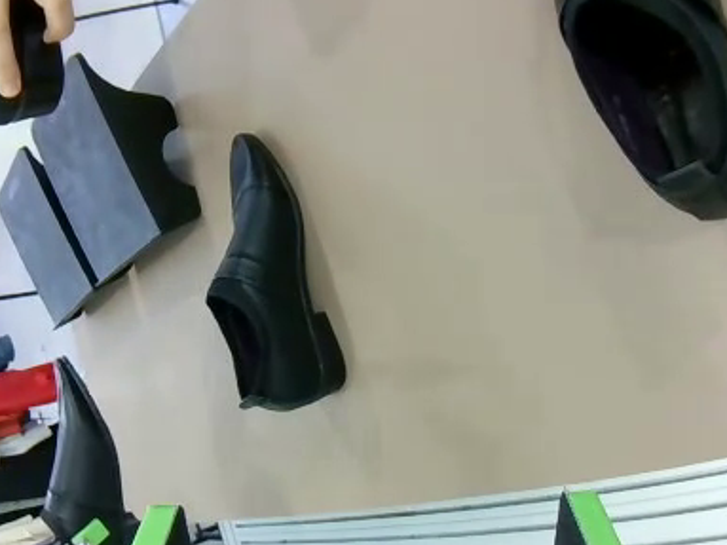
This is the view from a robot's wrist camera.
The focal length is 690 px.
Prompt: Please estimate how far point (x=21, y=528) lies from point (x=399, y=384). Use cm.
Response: 186.5 centimetres

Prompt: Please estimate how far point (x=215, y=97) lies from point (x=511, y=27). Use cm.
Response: 39.2 centimetres

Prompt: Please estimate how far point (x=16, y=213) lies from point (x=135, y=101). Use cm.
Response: 37.9 centimetres

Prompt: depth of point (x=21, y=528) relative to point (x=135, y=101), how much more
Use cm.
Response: 111.9 centimetres

